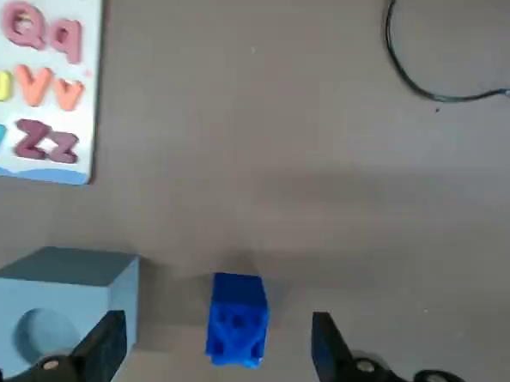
The fingertips would draw even with the block @ (239,312) after a forward move of nine centimetres.
